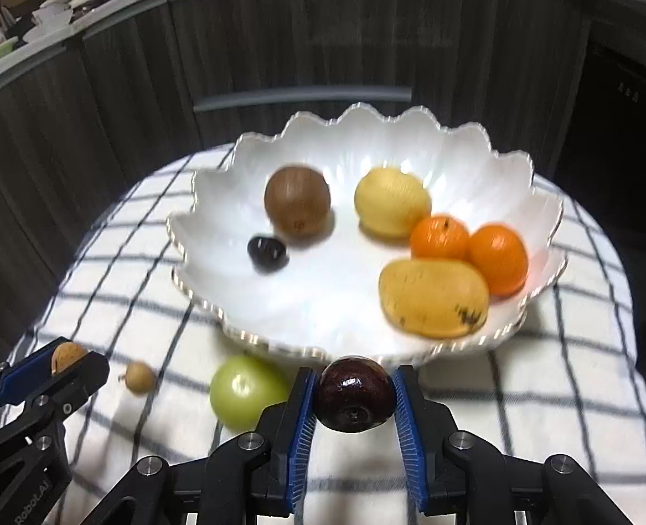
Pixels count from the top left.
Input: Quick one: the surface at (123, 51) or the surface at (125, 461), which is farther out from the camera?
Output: the surface at (123, 51)
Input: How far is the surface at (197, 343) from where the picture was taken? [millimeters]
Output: approximately 235 mm
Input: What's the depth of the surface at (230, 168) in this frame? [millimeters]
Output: approximately 295 mm
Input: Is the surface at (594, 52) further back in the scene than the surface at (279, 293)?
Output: yep
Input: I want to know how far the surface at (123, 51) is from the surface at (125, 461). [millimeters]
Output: approximately 1016 mm
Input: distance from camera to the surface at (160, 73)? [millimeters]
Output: approximately 769 mm
